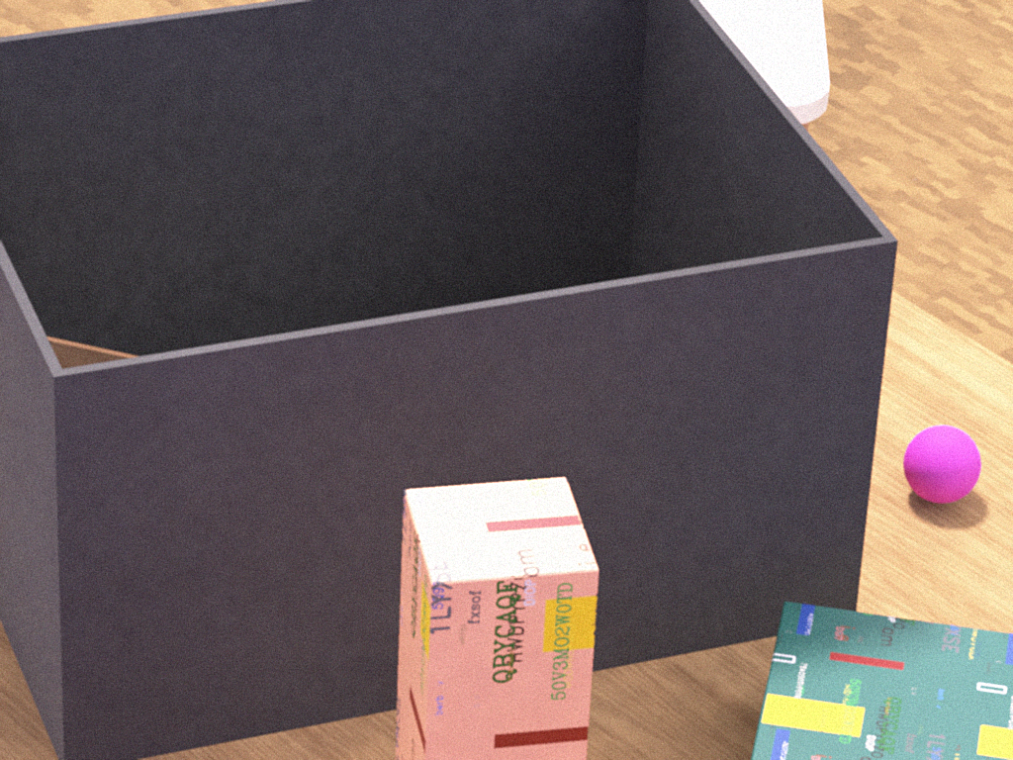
Question: Work out how far the point at [159, 192] is from the camera's viewpoint.
Answer: That's 2.03 m.

Question: Measure the ball at [942, 464] to the point at [905, 654], straight line.
Answer: About 0.20 m apart.

Question: Along the viewing direction, how far away is the point at [73, 655]?
Answer: Around 1.79 m.

Question: Depth estimate for the point at [33, 431], please.
Answer: Looks like 1.77 m.

Question: Distance of the ball at [942, 464] from the lens?
Answer: 2.01 m.

Question: How much distance separates the camera from the point at [802, 402]?
Answer: Maybe 1.86 m.

Question: Give the depth of the point at [905, 654] relative to the camera.
Answer: Looks like 1.83 m.

